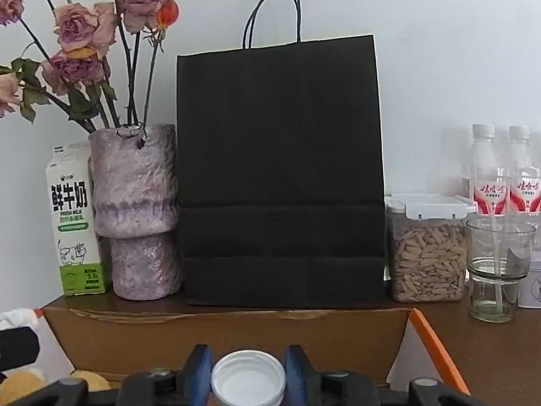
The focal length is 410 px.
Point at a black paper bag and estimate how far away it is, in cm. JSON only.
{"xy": [279, 130], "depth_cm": 46.6}
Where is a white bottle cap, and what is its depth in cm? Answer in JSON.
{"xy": [248, 380], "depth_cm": 12.1}
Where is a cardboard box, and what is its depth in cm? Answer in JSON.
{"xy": [109, 336], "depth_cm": 33.9}
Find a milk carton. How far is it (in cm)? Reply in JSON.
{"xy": [69, 182], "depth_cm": 55.6}
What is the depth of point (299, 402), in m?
0.098
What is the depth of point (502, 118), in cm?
48.4
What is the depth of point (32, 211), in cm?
69.4
